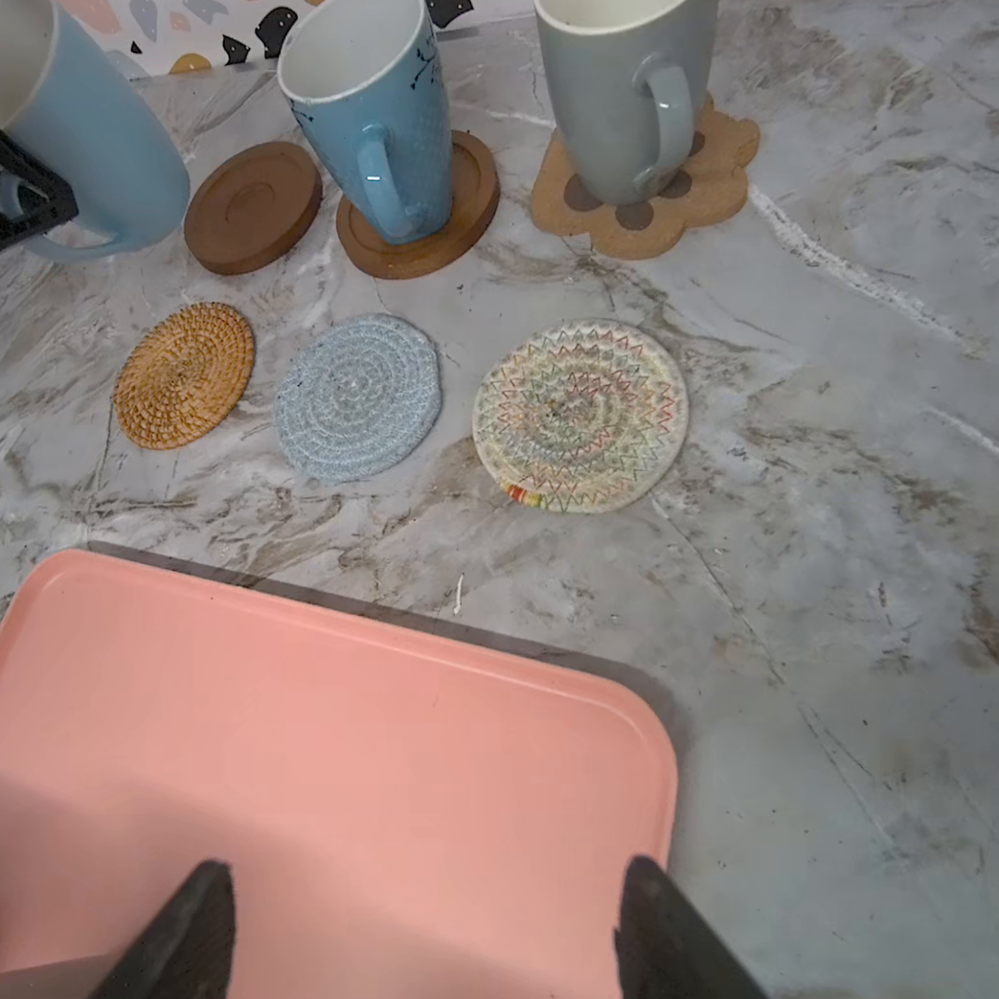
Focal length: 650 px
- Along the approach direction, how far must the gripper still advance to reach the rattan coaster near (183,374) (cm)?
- Approx. 36.9 centimeters.
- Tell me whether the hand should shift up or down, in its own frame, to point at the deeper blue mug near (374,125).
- Up.
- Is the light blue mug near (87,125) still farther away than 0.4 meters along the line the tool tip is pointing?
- No.
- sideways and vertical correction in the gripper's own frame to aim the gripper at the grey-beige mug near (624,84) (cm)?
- 9.3 centimeters to the right, 12.3 centimeters up.
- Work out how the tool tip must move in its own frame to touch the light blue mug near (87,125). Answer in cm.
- 16.3 centimeters to the left, 10.9 centimeters up, 30.8 centimeters forward.
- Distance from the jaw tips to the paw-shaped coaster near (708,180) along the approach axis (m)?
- Approx. 0.332 meters.
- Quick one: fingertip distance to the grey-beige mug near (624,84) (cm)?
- Approx. 31.9 centimeters.
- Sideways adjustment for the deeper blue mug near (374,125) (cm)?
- 2.1 centimeters to the left.
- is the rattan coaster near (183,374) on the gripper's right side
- No.
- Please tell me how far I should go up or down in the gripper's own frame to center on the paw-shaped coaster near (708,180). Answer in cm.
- 8.6 centimeters up.
